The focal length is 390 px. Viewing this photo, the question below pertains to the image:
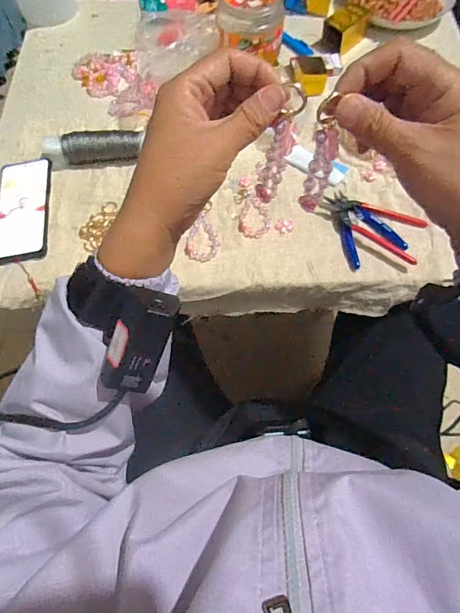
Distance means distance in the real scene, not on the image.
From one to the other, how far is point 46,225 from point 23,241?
0.036 metres

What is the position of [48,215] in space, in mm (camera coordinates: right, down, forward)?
(-250, -126, 535)

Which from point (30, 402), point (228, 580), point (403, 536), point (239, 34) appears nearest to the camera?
point (228, 580)

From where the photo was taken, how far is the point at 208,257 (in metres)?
0.522

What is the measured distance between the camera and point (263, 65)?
252mm

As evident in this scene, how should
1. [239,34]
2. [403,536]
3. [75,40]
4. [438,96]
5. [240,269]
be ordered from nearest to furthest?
[403,536] < [438,96] < [240,269] < [239,34] < [75,40]

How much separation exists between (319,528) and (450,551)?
2.33 inches

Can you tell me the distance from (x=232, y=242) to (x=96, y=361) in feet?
1.018

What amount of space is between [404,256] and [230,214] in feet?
0.777

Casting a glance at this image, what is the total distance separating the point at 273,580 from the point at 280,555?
0.012 m

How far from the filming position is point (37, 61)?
2.268 feet

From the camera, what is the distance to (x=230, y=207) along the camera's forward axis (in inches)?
21.85

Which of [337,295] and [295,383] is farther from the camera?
[295,383]

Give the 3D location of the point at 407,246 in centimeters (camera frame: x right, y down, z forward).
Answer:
(23.4, -8.0, 52.2)

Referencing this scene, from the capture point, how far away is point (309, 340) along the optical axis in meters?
0.666

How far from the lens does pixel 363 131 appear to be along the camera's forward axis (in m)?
0.257

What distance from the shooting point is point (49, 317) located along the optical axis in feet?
0.895

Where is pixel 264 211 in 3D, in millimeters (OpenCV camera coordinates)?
(48, -134, 552)

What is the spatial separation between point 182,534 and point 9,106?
713 mm

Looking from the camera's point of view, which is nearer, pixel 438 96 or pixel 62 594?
pixel 62 594

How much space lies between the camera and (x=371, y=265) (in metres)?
0.516

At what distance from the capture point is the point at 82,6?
2.391 feet

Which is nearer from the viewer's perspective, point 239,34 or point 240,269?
point 240,269
